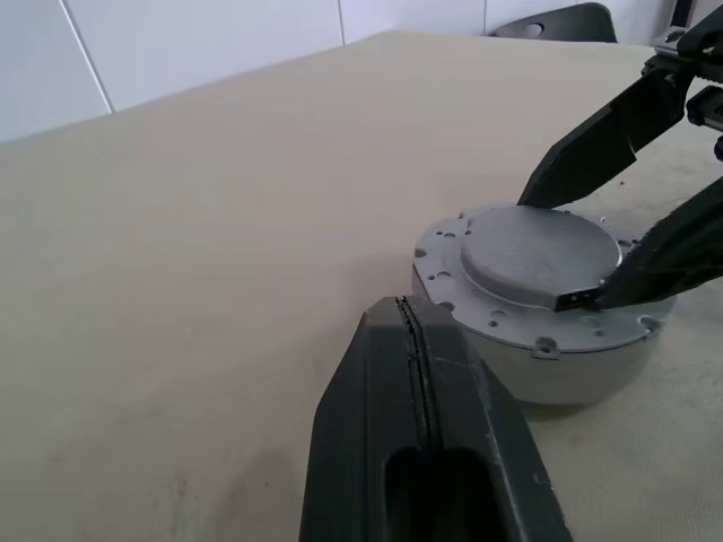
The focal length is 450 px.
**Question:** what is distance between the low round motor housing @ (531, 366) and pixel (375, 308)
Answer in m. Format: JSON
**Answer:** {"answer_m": 0.074}

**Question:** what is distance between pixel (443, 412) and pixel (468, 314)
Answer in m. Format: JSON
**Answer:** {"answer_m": 0.089}

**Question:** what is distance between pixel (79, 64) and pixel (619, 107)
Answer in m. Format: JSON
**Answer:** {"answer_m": 0.518}

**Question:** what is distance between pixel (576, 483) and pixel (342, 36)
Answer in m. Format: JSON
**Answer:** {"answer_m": 0.731}

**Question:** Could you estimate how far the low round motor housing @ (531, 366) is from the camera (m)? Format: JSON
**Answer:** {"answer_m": 0.138}

